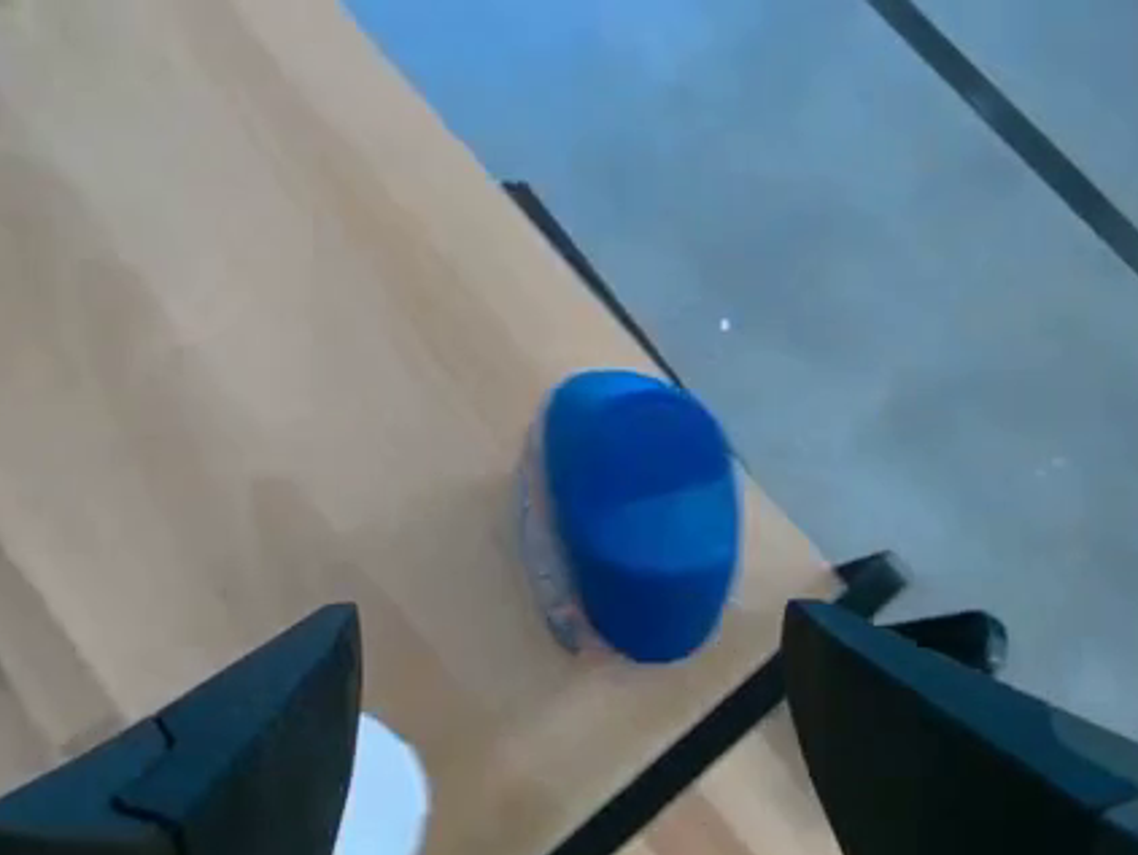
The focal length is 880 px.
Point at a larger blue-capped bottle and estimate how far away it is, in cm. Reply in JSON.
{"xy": [640, 519], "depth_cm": 18.4}
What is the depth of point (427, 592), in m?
0.264
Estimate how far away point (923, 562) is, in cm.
136.3
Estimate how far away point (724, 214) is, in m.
1.492
